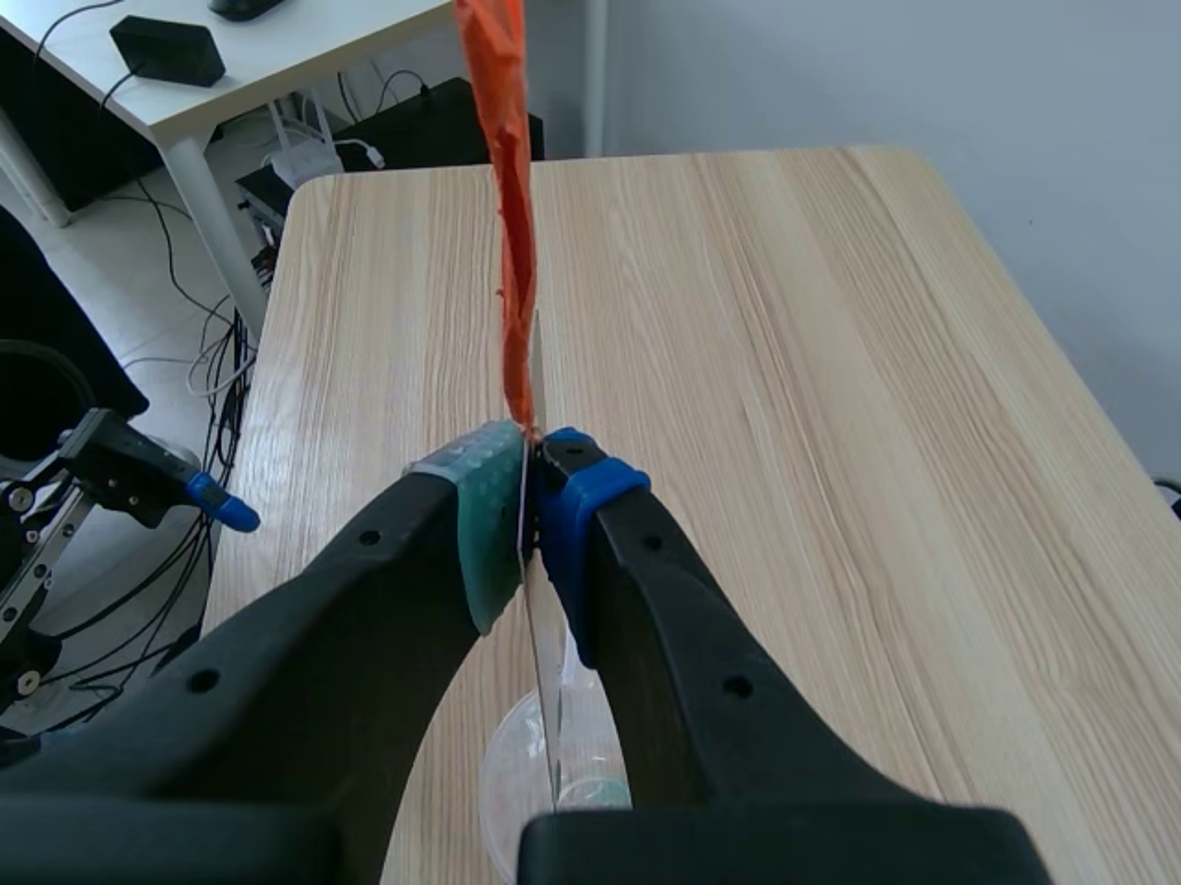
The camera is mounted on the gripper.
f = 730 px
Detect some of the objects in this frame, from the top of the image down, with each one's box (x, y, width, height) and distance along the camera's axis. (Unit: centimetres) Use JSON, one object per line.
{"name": "white desk", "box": [0, 0, 452, 337], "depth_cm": 78.8}
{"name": "black box", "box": [111, 15, 114, 72], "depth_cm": 70.3}
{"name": "white power adapter", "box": [271, 140, 72, 50], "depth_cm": 101.5}
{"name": "clear plastic cup", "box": [478, 636, 153, 249], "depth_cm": 29.4}

